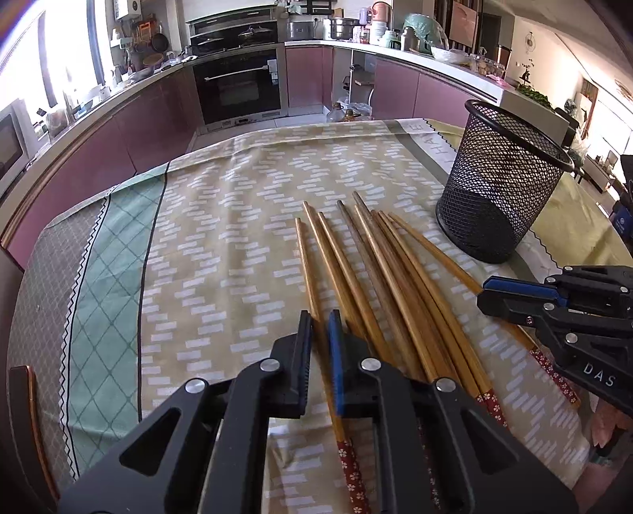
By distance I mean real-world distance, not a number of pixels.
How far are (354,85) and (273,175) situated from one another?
5.390ft

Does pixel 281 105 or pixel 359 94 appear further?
pixel 281 105

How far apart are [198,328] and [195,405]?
7.7cm

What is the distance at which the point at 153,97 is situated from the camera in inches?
38.06

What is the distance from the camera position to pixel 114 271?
14.8cm

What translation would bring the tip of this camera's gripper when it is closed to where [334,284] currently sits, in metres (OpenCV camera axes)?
(0.010, -0.018, 0.012)

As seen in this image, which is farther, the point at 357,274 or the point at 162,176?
the point at 162,176

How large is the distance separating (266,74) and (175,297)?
2308mm

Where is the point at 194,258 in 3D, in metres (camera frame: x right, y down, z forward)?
(-0.087, 0.002, 0.156)

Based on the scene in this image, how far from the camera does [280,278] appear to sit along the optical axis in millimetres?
148

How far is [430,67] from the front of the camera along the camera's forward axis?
2.077 ft

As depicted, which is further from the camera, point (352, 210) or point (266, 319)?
point (352, 210)

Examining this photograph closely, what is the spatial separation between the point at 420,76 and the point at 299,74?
5.059 feet

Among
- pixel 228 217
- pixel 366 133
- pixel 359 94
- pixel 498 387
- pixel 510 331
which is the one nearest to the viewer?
pixel 498 387

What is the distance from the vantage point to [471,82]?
1.625 feet

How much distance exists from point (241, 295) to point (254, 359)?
4.1 centimetres

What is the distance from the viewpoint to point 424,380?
0.10 meters

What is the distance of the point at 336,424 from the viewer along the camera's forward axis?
94 mm

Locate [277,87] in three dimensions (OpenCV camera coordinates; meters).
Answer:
(-0.384, -1.562, 1.841)

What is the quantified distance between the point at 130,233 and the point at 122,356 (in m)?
0.12

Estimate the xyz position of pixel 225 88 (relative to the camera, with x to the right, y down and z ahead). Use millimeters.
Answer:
(-841, -1510, 1697)

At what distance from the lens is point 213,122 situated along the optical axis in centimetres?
192.6

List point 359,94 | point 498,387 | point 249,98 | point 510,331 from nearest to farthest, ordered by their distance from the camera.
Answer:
point 498,387 → point 510,331 → point 359,94 → point 249,98

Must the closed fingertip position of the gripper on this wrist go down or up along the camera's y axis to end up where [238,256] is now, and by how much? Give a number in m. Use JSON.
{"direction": "up", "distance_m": 0.034}

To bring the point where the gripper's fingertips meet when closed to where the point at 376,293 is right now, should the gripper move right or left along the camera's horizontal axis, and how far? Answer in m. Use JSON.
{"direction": "right", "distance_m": 0.034}

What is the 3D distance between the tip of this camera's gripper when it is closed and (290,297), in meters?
0.02

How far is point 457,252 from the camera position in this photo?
0.16 metres
